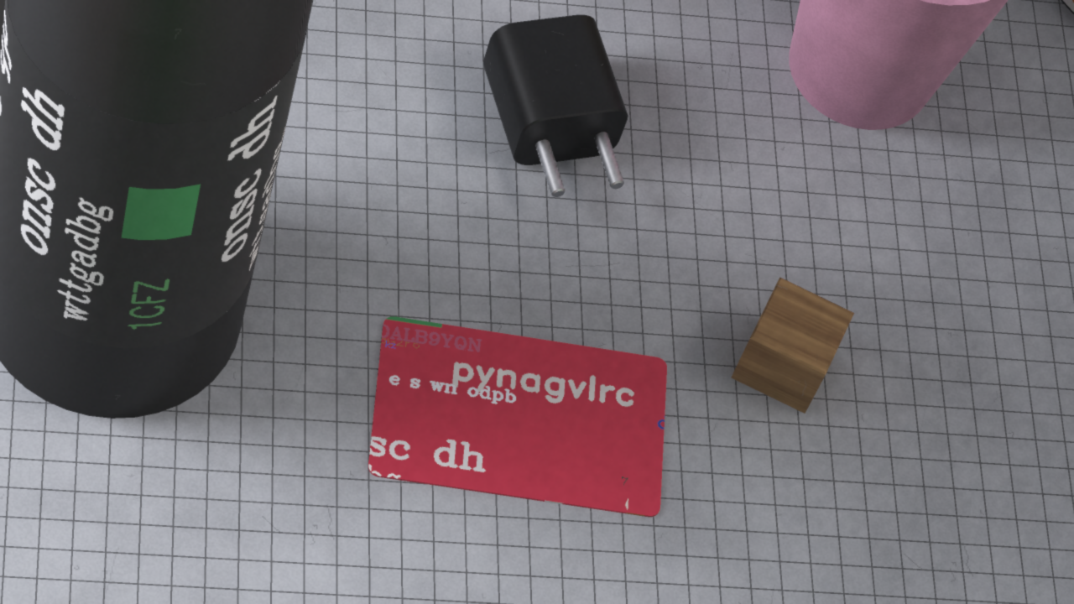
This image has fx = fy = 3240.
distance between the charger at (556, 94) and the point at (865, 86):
9.9 centimeters
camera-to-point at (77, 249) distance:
85.1 centimeters
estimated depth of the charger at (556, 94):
98.0 centimeters
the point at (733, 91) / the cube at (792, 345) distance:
11.0 centimeters
